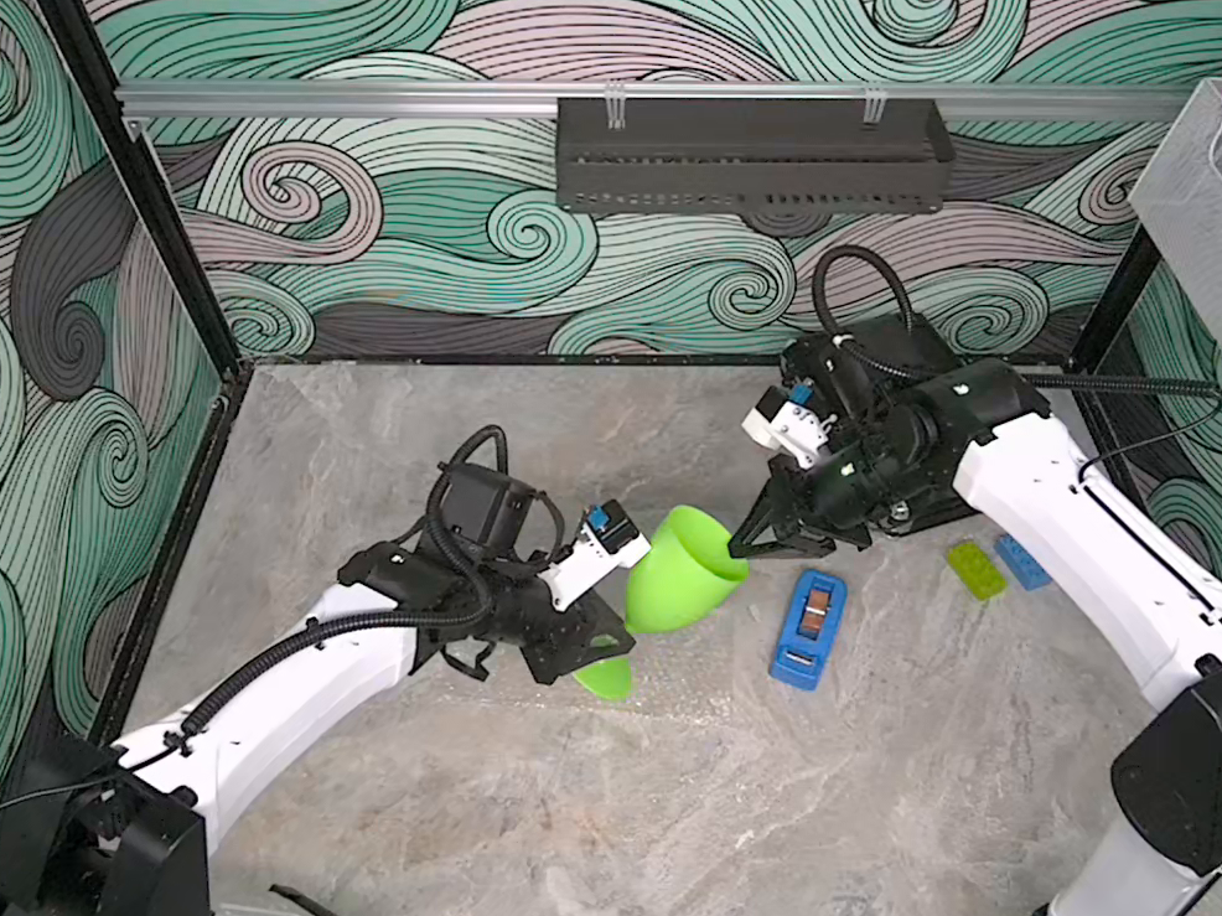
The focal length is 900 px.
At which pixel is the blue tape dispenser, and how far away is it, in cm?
(811, 622), 93.9 cm
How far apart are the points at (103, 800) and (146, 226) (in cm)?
81.2
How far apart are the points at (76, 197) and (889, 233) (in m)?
0.930
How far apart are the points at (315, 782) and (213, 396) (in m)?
0.606
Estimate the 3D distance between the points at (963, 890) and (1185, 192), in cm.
77.3
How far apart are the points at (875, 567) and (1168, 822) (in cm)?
54.8
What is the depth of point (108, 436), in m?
0.999
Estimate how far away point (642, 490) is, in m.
1.110
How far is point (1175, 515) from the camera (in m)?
1.093
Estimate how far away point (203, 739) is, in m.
0.462
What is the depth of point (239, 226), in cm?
111.7
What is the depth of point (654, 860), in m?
0.824
